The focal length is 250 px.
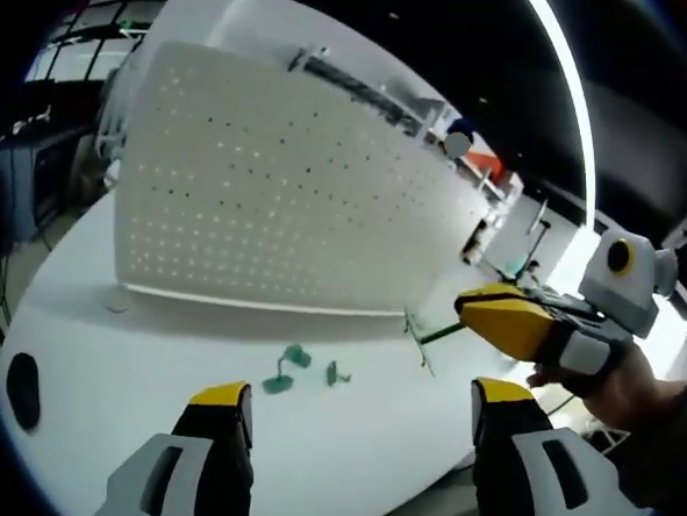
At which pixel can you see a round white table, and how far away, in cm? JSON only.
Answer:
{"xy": [331, 449], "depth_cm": 24.3}

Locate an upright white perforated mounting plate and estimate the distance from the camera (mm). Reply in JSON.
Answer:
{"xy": [285, 194], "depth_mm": 338}

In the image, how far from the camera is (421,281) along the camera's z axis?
23.19 inches

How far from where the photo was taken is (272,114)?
26.8cm

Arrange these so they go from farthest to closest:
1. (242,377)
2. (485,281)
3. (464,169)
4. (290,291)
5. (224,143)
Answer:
(464,169), (485,281), (290,291), (242,377), (224,143)

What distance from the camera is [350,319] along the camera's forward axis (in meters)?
0.521

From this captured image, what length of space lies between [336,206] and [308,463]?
0.362 metres

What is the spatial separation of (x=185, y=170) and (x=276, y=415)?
33.2 cm

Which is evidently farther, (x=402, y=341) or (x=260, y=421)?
(x=402, y=341)

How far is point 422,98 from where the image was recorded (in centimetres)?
261.4

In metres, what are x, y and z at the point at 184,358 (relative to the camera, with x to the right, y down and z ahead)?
(-0.217, 0.131, 0.262)

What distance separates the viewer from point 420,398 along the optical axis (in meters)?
0.383

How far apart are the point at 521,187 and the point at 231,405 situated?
5.845 meters

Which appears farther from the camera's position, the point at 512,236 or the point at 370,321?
the point at 512,236

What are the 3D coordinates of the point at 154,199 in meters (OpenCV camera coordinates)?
(-0.256, -0.081, 0.254)

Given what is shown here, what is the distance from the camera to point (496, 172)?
3895mm

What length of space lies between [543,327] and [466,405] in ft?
1.474

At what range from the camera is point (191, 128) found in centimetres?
23.2

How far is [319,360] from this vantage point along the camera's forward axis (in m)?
0.379
